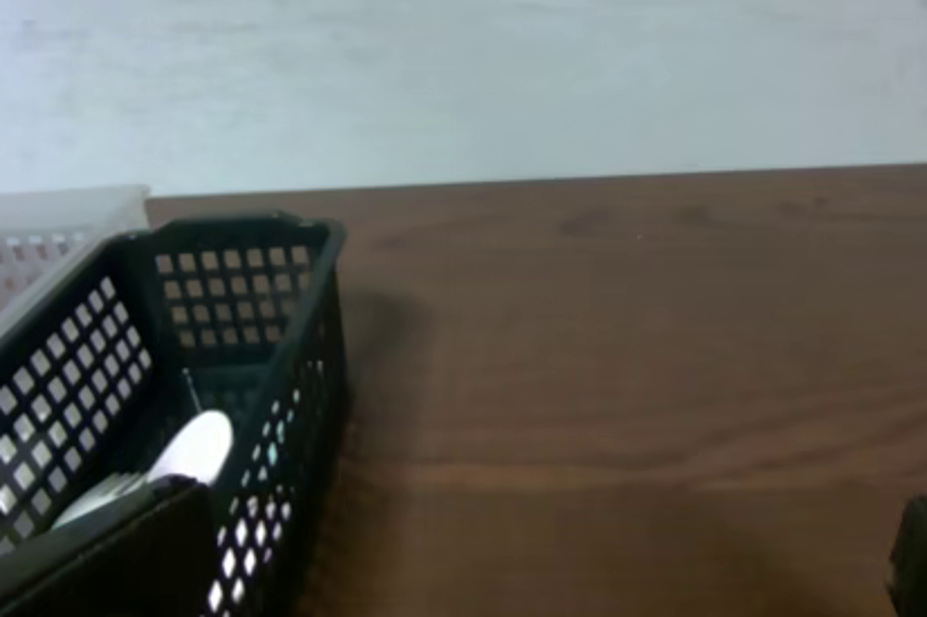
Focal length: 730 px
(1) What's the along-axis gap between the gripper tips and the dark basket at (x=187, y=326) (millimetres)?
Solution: 275 millimetres
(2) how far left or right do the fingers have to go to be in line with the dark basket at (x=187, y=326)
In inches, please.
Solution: left: 7.8 inches
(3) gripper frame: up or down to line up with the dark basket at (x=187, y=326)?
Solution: down
